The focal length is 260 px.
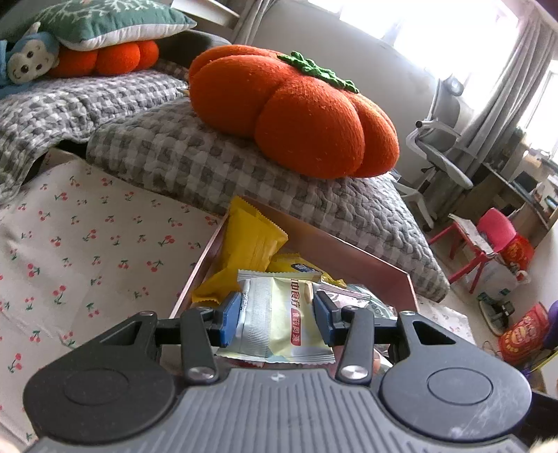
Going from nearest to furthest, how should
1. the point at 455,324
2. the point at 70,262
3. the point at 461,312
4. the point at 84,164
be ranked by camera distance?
1. the point at 70,262
2. the point at 84,164
3. the point at 455,324
4. the point at 461,312

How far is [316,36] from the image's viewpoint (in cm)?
154.0

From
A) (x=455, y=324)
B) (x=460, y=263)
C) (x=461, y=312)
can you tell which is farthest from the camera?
(x=460, y=263)

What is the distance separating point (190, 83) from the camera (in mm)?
297

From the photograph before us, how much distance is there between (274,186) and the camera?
33.1 centimetres

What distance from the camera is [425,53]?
1.44 meters

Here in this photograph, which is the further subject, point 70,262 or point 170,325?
point 70,262

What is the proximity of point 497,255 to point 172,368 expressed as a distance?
5.620 ft

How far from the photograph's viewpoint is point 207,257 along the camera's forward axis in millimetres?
216

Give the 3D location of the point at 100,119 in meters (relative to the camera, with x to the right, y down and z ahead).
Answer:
(-0.285, -0.190, 0.318)

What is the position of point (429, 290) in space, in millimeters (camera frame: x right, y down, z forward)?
(271, 95, 397)

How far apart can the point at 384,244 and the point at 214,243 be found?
0.831 ft

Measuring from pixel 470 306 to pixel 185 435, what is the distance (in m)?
1.67

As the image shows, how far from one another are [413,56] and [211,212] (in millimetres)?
2176

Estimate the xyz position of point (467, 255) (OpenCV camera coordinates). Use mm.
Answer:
(1392, 137, 1518)

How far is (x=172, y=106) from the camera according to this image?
36.3 cm

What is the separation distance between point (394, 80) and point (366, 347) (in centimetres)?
224.5

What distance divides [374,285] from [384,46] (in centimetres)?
207.4

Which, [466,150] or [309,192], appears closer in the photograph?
[309,192]

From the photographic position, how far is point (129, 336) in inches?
3.18

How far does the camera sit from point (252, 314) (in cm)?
13.8

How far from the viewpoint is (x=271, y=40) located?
1581 millimetres

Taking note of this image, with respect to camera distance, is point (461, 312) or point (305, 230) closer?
point (305, 230)
